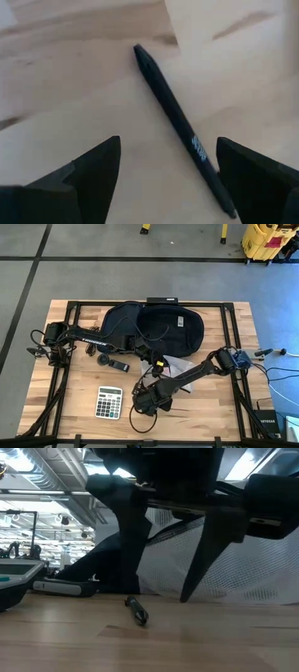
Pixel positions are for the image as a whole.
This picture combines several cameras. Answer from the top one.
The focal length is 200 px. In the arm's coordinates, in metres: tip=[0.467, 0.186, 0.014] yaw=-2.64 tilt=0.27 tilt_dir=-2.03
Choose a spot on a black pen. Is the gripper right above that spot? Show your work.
Black pen: pixel (183, 131)
Spot straight below the gripper: (161, 136)
Offset right in the image ≈ 0.014 m
Offset up in the image ≈ 0.003 m
Image right, in the arm's axes = (cos(yaw), sin(yaw)) = (cos(-2.64), sin(-2.64)) = (-0.877, -0.481)
Image up, in the arm's axes = (-sin(yaw), cos(yaw)) = (0.481, -0.877)
Move = offset right × image right + offset up × image up = 0.014 × (-0.877, -0.481) + 0.003 × (0.481, -0.877) = (-0.011, -0.009) m
Target = tip + move = (0.467, 0.186) + (-0.011, -0.009) = (0.456, 0.177) m
Length of the move = √((-0.011)² + (-0.009)²) = 0.014 m
Lined up (within 0.02 m)? 0.014 < 0.02, so yes
